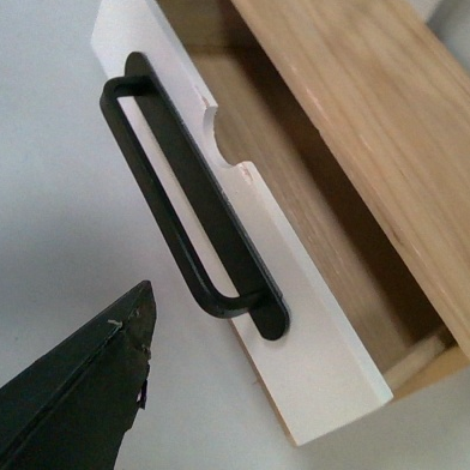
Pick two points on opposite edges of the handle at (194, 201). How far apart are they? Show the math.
True size ≈ 3.9 cm
Edges: (157, 222), (220, 187)
Size in the image = √((220 − 157)² + (222 − 187)²) = 72 px
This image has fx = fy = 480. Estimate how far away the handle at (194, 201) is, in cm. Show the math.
Depth = focal length × true size / size in the image = 480 × 3.9 / 72 = 26.0 cm
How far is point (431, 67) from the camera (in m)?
0.465
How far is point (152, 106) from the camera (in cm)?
30.2
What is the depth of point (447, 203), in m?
0.321
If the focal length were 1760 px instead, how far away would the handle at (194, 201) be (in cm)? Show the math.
Depth = focal length × true size / size in the image = 1760 × 3.9 / 72 = 95.3 cm
